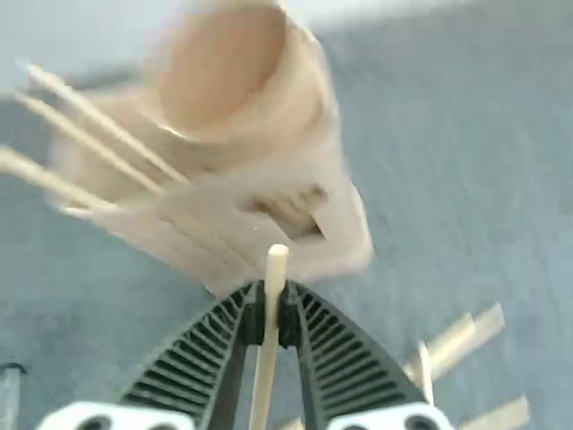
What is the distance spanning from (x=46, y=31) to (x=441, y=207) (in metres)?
0.458

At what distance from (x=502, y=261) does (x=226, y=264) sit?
195mm

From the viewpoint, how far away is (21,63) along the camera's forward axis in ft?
1.609

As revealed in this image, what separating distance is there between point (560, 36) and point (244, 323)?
37.5cm

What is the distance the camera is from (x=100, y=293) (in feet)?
1.189

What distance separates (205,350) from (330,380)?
3.2 cm

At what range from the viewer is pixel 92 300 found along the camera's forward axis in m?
0.362

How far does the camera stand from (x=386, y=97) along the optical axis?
1.198ft

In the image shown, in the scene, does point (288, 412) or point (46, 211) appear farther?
point (46, 211)

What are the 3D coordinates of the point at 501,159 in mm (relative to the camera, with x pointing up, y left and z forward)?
(44, -159, 314)

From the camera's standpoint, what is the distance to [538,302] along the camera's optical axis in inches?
10.59

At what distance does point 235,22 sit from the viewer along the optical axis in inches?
7.47

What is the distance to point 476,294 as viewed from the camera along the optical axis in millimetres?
281

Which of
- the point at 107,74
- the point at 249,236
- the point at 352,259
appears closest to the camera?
the point at 249,236

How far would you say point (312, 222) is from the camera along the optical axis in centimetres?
25.6

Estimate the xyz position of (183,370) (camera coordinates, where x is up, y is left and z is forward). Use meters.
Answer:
(-0.034, 0.025, 0.088)

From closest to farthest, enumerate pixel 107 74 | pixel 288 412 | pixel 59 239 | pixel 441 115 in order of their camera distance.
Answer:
pixel 288 412
pixel 441 115
pixel 59 239
pixel 107 74

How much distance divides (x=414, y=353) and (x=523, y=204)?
134 mm

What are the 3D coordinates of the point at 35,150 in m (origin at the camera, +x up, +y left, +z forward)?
(0.075, 0.300, 0.465)

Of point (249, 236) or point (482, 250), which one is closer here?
point (249, 236)

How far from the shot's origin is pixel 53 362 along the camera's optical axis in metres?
0.346

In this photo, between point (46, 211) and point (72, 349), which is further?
point (46, 211)

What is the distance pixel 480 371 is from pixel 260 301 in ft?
0.668
